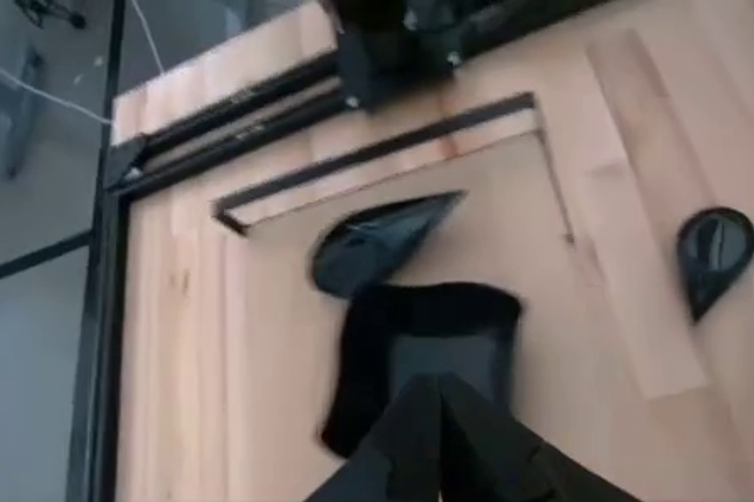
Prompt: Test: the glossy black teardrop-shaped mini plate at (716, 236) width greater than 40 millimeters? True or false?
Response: true

